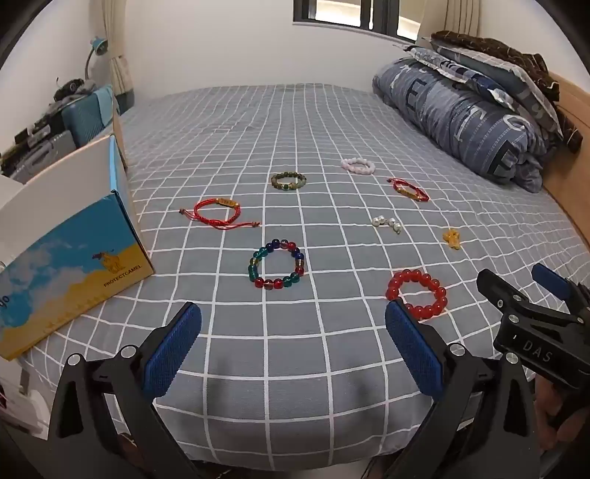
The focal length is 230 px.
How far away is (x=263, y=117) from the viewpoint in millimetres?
706

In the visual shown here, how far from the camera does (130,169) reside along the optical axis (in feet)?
1.387

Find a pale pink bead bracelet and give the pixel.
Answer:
(356, 160)

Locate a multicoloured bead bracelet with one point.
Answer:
[256,264]

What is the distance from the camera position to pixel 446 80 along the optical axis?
550 mm

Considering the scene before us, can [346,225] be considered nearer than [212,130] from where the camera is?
Yes

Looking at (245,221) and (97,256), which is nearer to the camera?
(97,256)

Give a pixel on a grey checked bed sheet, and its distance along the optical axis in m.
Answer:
(295, 121), 0.682 m

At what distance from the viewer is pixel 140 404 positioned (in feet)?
0.130

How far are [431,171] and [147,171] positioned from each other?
0.644m

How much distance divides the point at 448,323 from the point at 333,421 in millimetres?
152

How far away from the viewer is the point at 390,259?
25.5 cm

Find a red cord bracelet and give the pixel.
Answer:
(225,202)

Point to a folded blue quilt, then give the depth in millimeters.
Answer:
(461,121), 486 millimeters

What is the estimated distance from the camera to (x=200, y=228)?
27.5 cm

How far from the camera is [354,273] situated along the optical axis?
238mm

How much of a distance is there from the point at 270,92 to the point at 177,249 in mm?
988

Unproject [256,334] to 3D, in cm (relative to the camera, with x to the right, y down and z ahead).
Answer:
(-3.3, 8.1, 18.0)

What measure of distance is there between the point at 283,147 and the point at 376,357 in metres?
0.468

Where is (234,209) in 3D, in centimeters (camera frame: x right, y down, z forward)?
(-8.2, -4.0, 30.1)

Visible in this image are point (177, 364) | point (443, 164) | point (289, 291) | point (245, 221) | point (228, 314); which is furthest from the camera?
point (443, 164)

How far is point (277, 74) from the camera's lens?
3.159 feet

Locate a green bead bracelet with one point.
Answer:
[280,181]
